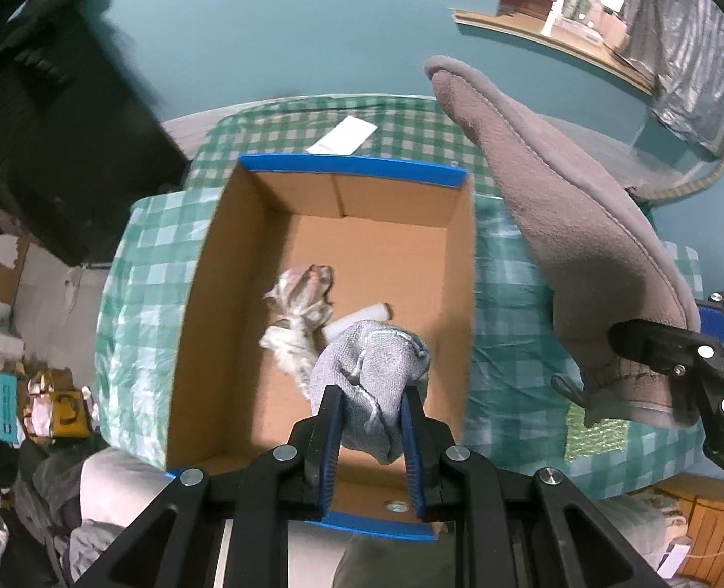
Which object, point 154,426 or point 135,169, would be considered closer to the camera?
point 154,426

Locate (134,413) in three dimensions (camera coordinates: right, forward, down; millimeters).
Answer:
(-299, 302, 150)

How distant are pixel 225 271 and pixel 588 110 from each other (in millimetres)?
1083

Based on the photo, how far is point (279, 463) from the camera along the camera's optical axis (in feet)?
0.231

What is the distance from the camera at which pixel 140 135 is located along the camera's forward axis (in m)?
0.774

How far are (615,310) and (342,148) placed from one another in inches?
33.21

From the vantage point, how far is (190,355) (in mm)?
234

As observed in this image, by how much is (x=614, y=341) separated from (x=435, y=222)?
10.48 inches

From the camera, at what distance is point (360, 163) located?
0.857ft

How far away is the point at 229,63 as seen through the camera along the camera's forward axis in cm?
66.8

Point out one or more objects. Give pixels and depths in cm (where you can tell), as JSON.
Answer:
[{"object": "white-brown fluffy cloth", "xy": [300, 307], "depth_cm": 30.4}, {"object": "light grey sock", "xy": [371, 368], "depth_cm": 11.4}, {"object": "black cabinet", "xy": [57, 125]}, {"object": "white roll", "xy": [360, 320]}, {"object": "open cardboard box", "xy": [204, 297], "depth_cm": 25.1}, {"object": "white paper", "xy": [343, 135], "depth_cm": 81.8}]

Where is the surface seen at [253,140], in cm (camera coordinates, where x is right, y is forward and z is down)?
(-34.2, 85.3, -48.7)

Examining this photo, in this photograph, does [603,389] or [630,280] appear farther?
[603,389]

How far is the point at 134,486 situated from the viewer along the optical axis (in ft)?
1.598

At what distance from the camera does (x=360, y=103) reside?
0.806 meters

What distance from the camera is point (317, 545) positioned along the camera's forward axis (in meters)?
0.480

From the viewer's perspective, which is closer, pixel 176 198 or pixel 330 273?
pixel 330 273

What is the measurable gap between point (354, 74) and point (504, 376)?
0.864 m
